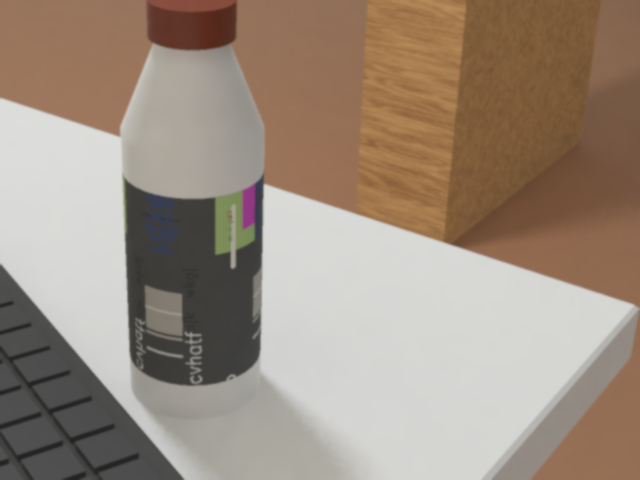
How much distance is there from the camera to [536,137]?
2.30 metres

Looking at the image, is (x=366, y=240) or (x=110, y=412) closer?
(x=110, y=412)

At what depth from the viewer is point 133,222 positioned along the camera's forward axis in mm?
432

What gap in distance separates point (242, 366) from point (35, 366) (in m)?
0.08

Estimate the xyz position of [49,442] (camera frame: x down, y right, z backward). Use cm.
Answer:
(6.8, -9.1, -41.7)

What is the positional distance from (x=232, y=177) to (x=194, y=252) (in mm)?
30

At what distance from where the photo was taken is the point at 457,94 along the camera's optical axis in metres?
1.95

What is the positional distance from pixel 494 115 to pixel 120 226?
1.57 m

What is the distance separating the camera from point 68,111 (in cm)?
256.7

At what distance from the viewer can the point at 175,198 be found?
41.7 centimetres

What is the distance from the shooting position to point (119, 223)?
0.60 meters

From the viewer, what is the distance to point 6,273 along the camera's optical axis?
1.712 feet

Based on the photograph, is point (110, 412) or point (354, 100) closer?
point (110, 412)

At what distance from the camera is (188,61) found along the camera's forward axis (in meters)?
0.41

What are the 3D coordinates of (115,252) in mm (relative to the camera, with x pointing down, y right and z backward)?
(6, -94, -571)

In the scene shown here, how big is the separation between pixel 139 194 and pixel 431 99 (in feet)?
5.22

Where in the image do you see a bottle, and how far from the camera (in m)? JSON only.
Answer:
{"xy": [193, 216], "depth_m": 0.420}

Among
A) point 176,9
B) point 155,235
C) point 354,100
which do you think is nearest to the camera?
point 176,9
